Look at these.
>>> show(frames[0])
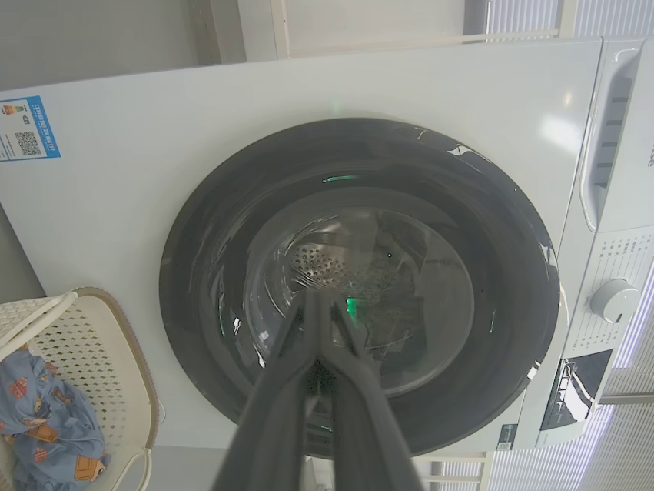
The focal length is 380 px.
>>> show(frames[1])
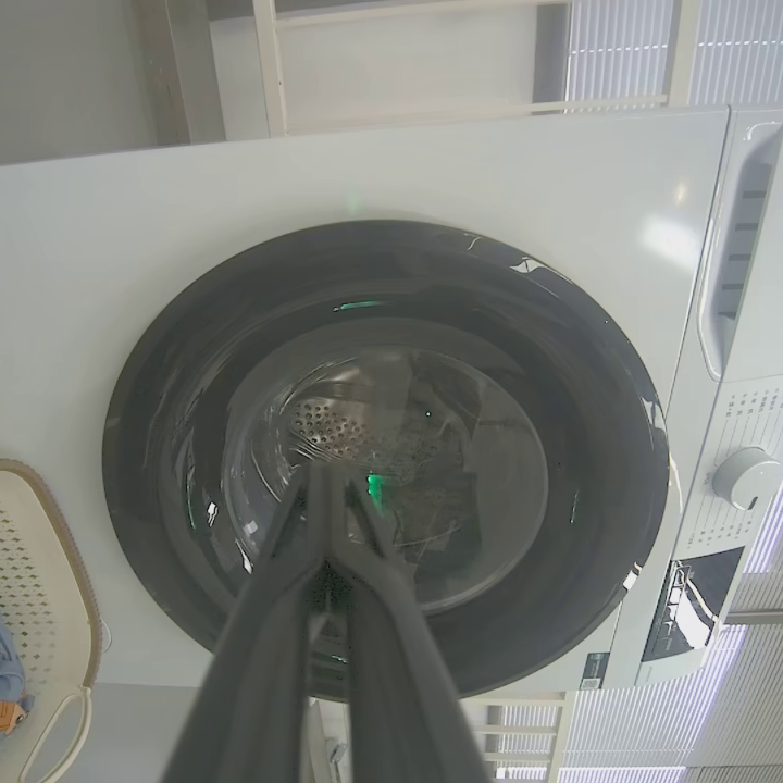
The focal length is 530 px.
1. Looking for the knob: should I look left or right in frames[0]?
right
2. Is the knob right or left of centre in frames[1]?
right
